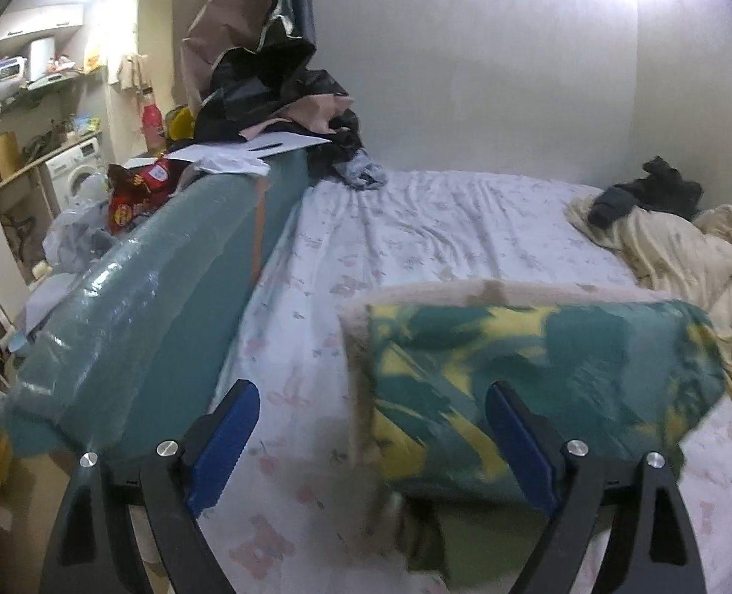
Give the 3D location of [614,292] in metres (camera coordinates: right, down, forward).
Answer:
(0.209, -0.004, 0.200)

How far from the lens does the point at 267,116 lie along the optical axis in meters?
0.593

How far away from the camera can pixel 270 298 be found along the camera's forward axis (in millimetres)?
471

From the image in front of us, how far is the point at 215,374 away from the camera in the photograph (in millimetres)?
331

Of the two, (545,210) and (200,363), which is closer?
(200,363)

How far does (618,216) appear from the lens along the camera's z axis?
2.288 ft

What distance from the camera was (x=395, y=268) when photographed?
23.01 inches

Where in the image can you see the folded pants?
[536,374]

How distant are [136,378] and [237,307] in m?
0.228

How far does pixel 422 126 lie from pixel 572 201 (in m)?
0.639

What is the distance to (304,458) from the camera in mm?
284

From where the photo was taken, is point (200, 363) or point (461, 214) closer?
point (200, 363)

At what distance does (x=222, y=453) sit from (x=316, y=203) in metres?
0.771

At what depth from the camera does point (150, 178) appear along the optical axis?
449 millimetres

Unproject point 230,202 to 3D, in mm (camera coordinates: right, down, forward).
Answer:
(-176, -122, 364)

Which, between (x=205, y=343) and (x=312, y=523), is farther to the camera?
(x=205, y=343)

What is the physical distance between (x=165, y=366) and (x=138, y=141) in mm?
2781

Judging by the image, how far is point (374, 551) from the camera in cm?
22.0
